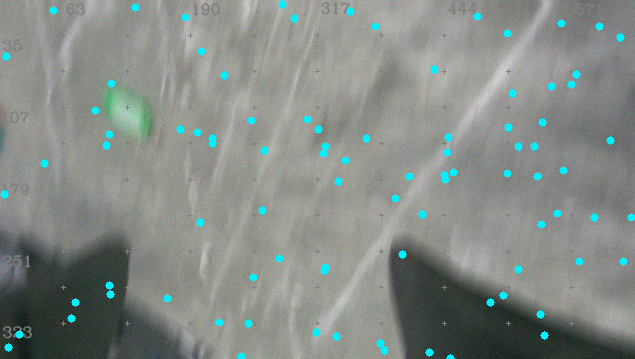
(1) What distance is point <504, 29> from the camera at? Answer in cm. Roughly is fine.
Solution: 17
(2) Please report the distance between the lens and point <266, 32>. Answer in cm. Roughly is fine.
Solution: 22
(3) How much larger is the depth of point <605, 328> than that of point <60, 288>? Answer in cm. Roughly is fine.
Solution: 10
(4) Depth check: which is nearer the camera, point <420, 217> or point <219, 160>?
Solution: point <420, 217>
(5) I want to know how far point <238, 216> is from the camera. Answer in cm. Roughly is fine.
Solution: 30
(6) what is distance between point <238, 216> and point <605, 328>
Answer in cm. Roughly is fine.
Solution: 20
